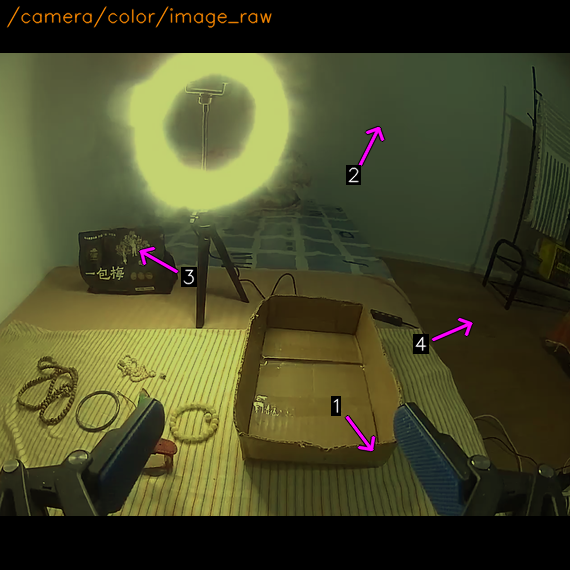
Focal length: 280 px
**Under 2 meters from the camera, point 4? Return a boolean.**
true

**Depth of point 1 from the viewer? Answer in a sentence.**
Seen from the camera, point 1 lies at a depth of 0.218 meters.

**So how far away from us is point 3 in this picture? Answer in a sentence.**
In this image, the depth of point 3 is roughly 0.530 meters.

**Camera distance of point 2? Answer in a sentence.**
Along the camera's viewing axis, point 2 is 1.454 meters out.

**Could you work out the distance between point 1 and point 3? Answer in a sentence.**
The distance separating point 1 and point 3 is roughly 0.545 meters.

